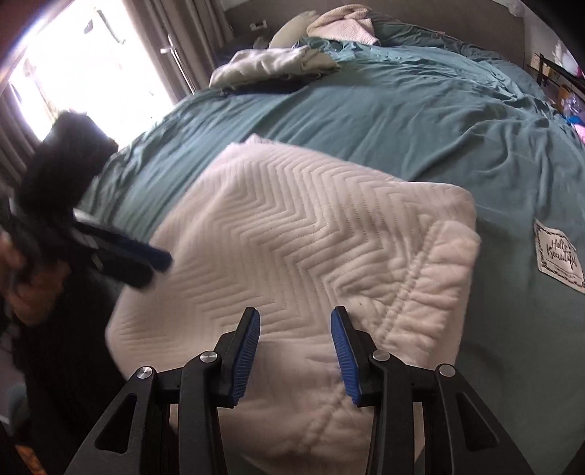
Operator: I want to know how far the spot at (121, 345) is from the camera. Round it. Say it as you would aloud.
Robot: Fourteen centimetres.
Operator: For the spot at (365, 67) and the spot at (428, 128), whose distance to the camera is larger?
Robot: The spot at (365, 67).
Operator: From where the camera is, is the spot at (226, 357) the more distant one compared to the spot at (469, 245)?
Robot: No.
